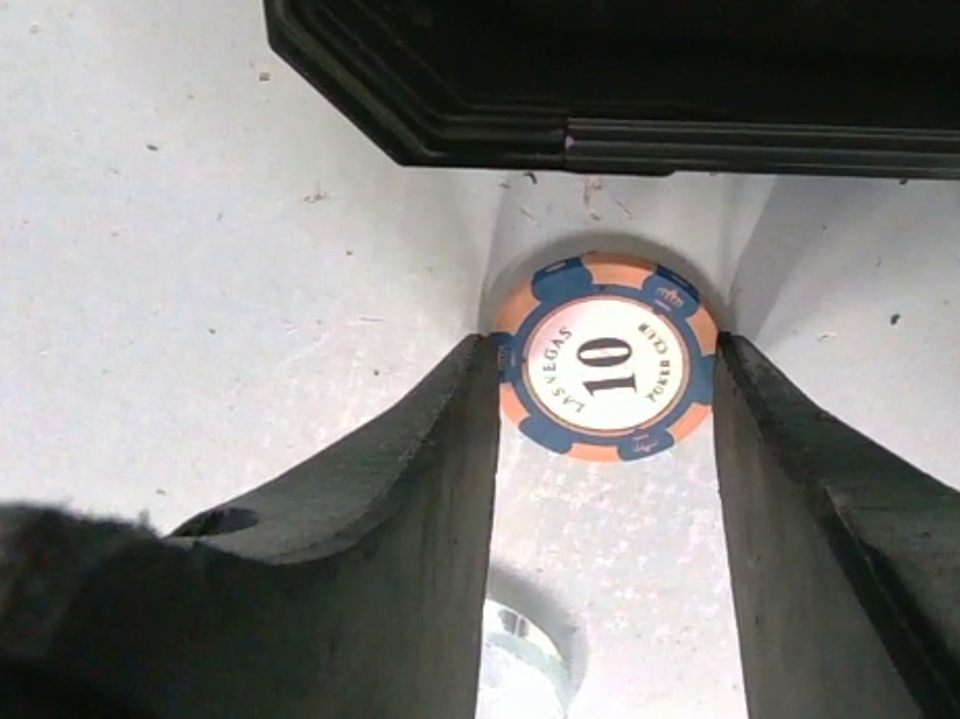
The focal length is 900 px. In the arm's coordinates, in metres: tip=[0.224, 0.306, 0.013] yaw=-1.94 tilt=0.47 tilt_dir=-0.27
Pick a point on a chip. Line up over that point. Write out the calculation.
Chip: pixel (606, 322)
Spot straight below the gripper: (607, 356)
Offset right in the picture ≈ 0.001 m
Offset up in the picture ≈ 0.007 m
Picture right, in the arm's axes = (cos(yaw), sin(yaw)) = (cos(-1.94), sin(-1.94)) = (-0.361, -0.933)
Picture up, in the arm's axes = (-sin(yaw), cos(yaw)) = (0.933, -0.361)
Move = offset right * picture right + offset up * picture up = 0.001 * (-0.361, -0.933) + 0.007 * (0.933, -0.361) = (0.006, -0.003) m
New position = tip + move = (0.224, 0.306) + (0.006, -0.003) = (0.230, 0.303) m
Distance to move = sqrt(0.006^2 + (-0.003)^2) = 0.007 m
Lined up already (within 0.02 m)? 0.007 < 0.02, so yes
